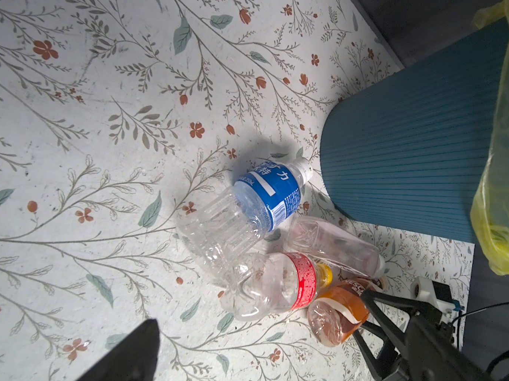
**Quick one: fingertip distance to the blue-labelled bottle?**
About 6.5 in.

**Quick one: fingertip distance to the red label at 302,263?**
About 7.9 in.

